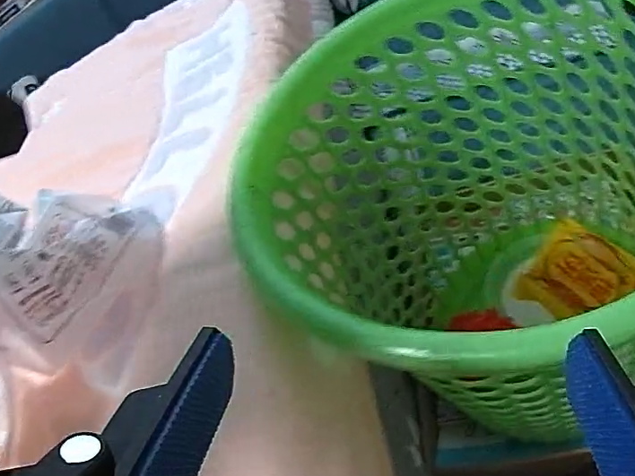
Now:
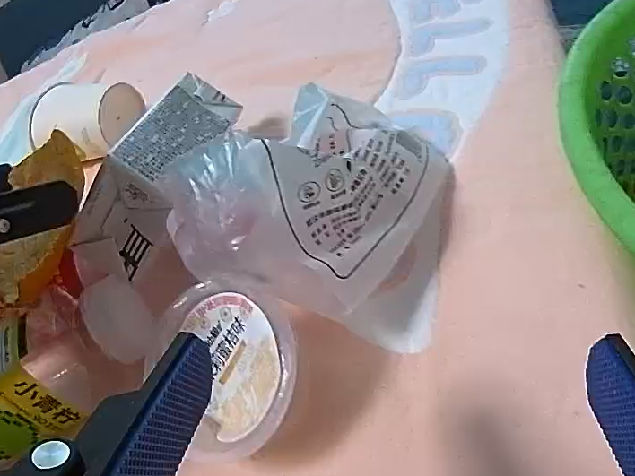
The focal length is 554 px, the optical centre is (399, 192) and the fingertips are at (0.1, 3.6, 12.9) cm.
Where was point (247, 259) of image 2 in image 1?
out of view
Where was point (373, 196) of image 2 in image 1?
[76, 275]
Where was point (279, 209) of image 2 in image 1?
out of view
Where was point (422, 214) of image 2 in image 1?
[126, 280]
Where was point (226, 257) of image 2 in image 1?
out of view
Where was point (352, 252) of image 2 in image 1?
[55, 322]
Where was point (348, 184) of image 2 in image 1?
[46, 269]
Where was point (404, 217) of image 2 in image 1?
[105, 286]
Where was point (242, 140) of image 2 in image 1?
out of view
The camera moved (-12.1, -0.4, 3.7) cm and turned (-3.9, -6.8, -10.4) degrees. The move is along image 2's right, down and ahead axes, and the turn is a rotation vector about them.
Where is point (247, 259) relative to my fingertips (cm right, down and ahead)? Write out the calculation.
Match in image 1: out of view, so can't triangulate
Estimated depth ≈ 17.6 cm
Right of the camera ≈ -5.0 cm
Down from the camera ≈ 2.2 cm
Offset = (right, down, depth) - fingertips = (-5.0, 2.2, 17.6) - (0.1, 3.6, 12.9) = (-5.1, -1.4, 4.7) cm
Between the fingers? no
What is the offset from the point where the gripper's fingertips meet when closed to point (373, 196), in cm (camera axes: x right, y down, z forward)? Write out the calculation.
Match in image 1: (76, 275)
Lens distortion: too large to triangulate
Estimated depth ≈ 21.4 cm
Right of the camera = (x - centre x) · depth / focal length = (373 - 399) · 21.4 / 554 = -1.0 cm
Down from the camera = (y - centre y) · depth / focal length = (196 - 192) · 21.4 / 554 = 0.2 cm
Offset = (right, down, depth) - fingertips = (-1.0, 0.2, 21.4) - (0.1, 3.6, 12.9) = (-1.1, -3.4, 8.5) cm
Between the fingers? no
